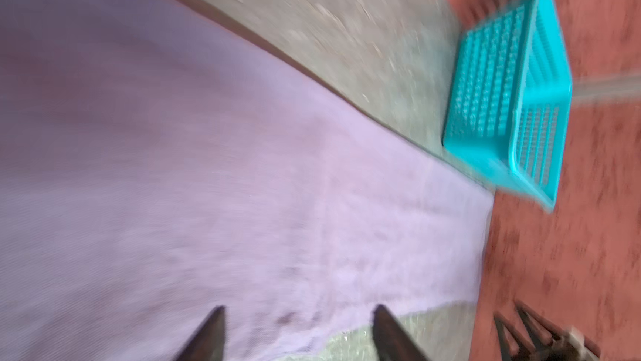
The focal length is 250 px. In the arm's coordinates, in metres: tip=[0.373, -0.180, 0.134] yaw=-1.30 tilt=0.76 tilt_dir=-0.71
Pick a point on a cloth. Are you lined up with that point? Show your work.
Cloth: pixel (168, 181)
Spot straight below the gripper: (202, 238)
Gap right in the image ≈ -0.022 m
Gap up in the image ≈ 0.041 m
Image right, in the arm's axes = (cos(yaw), sin(yaw)) = (cos(-1.30), sin(-1.30)) = (0.267, -0.964)
Image up, in the arm's axes = (-sin(yaw), cos(yaw)) = (0.964, 0.267)
Move = gap right × image right + gap up × image up = -0.022 × (0.267, -0.964) + 0.041 × (0.964, 0.267) = (0.034, 0.032) m
Goal = tip + move = (0.373, -0.180) + (0.034, 0.032) = (0.407, -0.148) m
Distance to move = √(0.034² + 0.032²) = 0.047 m
Lined up (within 0.02 m)? 0.047 ≥ 0.02, so no
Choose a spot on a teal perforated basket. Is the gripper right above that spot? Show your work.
Teal perforated basket: pixel (510, 94)
Spot straight below the gripper: (202, 238)
Gap right in the image ≈ 0.373 m
Gap up in the image ≈ 0.132 m
Image right, in the arm's axes = (cos(yaw), sin(yaw)) = (cos(-1.30), sin(-1.30)) = (0.267, -0.964)
Image up, in the arm's axes = (-sin(yaw), cos(yaw)) = (0.964, 0.267)
Move = gap right × image right + gap up × image up = 0.373 × (0.267, -0.964) + 0.132 × (0.964, 0.267) = (0.227, -0.324) m
Goal = tip + move = (0.373, -0.180) + (0.227, -0.324) = (0.600, -0.504) m
Distance to move = √(0.227² + (-0.324)²) = 0.396 m
Lined up (within 0.02 m)? 0.396 ≥ 0.02, so no
